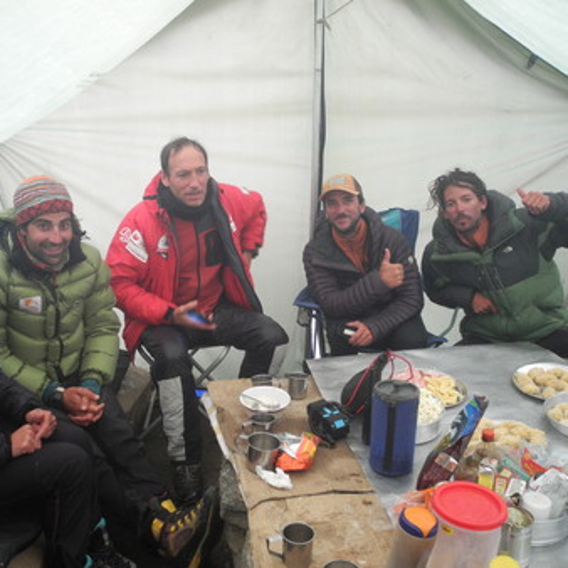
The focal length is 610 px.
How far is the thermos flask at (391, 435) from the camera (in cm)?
151.9
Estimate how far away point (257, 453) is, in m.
1.517
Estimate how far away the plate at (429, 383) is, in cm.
194.3
